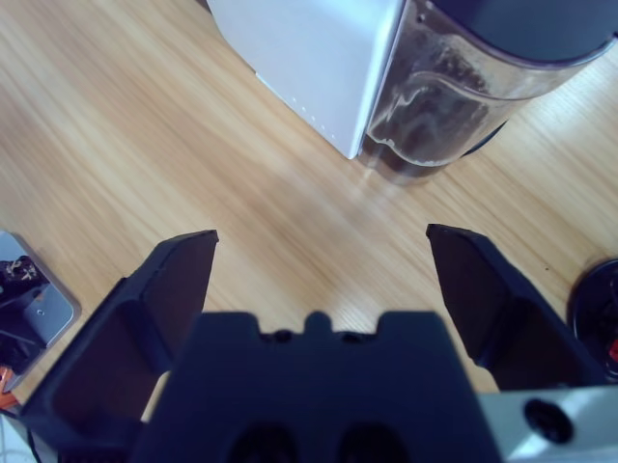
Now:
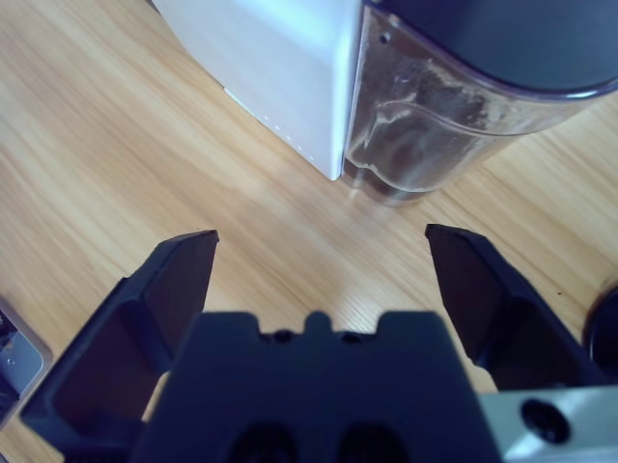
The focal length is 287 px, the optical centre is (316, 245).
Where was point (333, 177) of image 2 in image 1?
[350, 156]
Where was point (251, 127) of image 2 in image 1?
[278, 110]
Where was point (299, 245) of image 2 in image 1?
[317, 216]
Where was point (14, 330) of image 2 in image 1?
[46, 282]
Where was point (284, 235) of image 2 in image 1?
[304, 207]
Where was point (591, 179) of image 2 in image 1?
[578, 170]
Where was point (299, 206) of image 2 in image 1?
[319, 182]
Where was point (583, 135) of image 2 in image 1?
[572, 131]
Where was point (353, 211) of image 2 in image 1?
[367, 189]
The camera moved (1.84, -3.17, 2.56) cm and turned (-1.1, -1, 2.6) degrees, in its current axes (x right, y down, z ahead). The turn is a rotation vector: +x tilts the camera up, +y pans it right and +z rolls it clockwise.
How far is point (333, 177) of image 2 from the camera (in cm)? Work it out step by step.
Match in image 1: (350, 156)
Lens distortion: small
With the camera's turn undone = (350, 156) rotated by (1.1, 1, -2.6) degrees = (351, 148)
Parallax in y = 148 - 177 = -29 px
Pixels from centre = 148 - 245 = -97 px
Depth = (focal length · move down - pixels from centre · move ahead) / parallax = (287 · (-3.17) - (-97) · 2.56) / (-29) = (-909.79 - (-248.32)) / (-29) = -661.47 / (-29) = 22.8 cm
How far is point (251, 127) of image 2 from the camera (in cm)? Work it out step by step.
Match in image 1: (278, 110)
Lens distortion: small
With the camera's turn undone = (278, 110) rotated by (1.1, 1, -2.6) degrees = (277, 105)
Parallax in x = 277 - 251 = 26 px
Pixels from centre = 277 - 316 = -39 px
Depth = (focal length · move right - pixels from centre · move ahead) / parallax = (287 · 1.84 - (-39) · 2.56) / 26 = (528.08 - (-99.84)) / 26 = 627.92 / 26 = 24.2 cm
